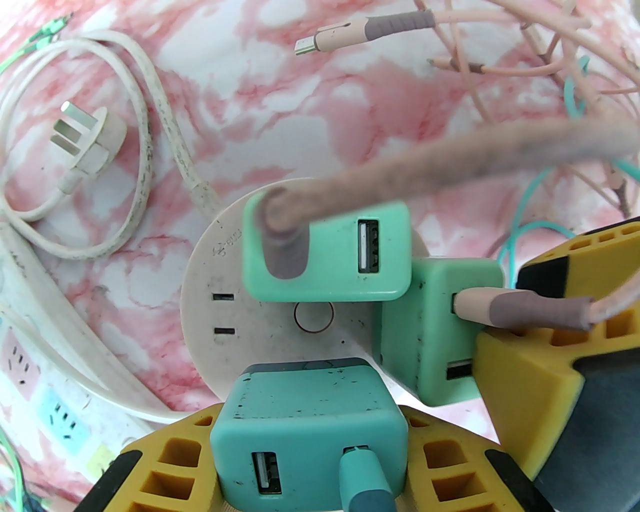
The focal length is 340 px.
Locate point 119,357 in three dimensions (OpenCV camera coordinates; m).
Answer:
(-0.103, 0.054, 0.154)

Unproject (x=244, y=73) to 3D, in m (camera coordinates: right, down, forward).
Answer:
(-0.033, -0.092, 0.149)

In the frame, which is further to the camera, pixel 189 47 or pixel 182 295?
pixel 189 47

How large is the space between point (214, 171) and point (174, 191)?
0.022m

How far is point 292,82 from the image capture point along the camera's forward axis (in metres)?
0.149

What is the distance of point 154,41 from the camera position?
0.148m

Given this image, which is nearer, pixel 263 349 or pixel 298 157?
pixel 263 349

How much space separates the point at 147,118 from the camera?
14.6 cm

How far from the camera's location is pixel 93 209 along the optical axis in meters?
0.152

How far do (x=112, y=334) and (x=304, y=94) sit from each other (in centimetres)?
15.8

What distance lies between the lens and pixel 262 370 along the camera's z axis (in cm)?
9.0

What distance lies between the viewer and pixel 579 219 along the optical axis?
15.2 cm

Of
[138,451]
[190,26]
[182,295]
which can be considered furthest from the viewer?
[190,26]

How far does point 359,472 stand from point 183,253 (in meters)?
0.130

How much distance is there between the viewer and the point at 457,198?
15.2cm

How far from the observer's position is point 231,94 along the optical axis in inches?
5.89

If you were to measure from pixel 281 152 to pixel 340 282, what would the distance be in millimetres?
95

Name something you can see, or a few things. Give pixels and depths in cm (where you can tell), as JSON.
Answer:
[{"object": "thick pink cable", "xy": [450, 165]}, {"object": "pink marbled counter", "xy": [299, 124], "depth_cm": 15.0}, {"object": "teal cable", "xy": [362, 479]}, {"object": "round white socket", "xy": [224, 280], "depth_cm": 11.1}, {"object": "pink connector", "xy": [480, 304], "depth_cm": 6.8}, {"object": "white cord", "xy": [146, 130]}]
